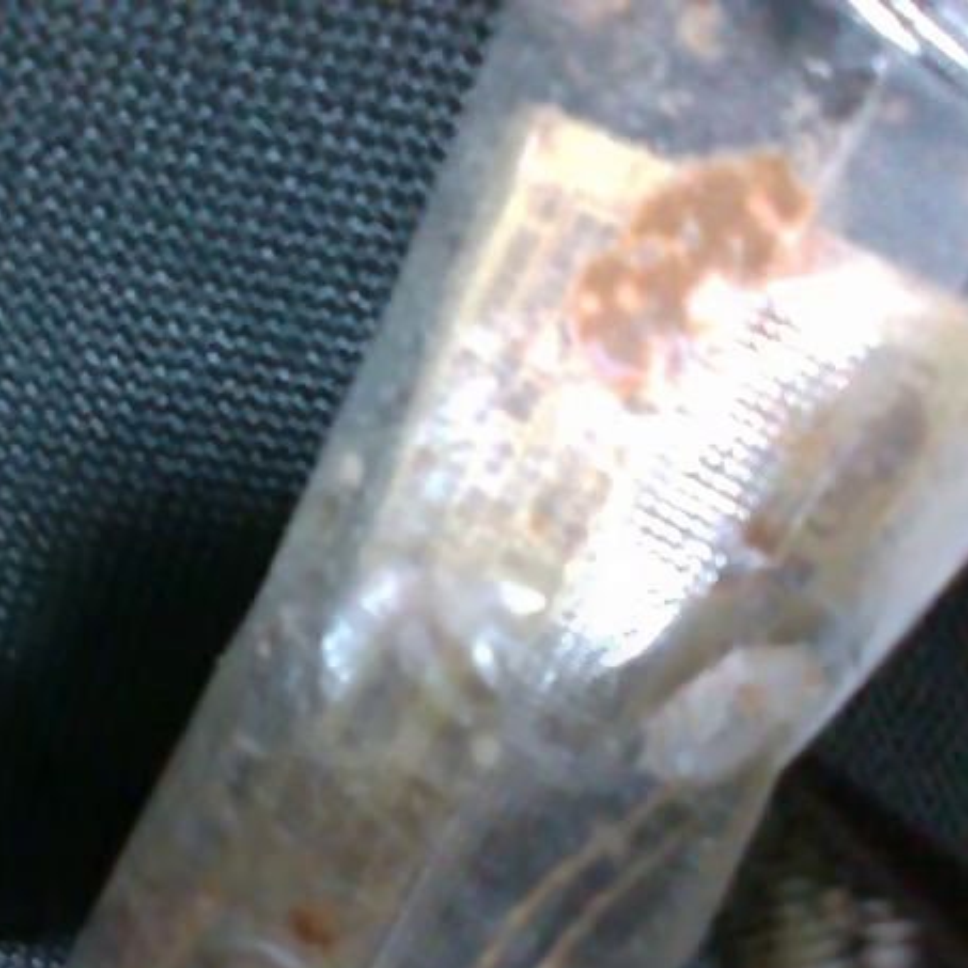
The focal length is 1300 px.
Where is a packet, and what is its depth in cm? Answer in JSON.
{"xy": [565, 580], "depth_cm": 8.1}
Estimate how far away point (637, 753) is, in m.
0.083
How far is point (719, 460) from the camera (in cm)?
7.8
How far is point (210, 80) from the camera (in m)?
0.098
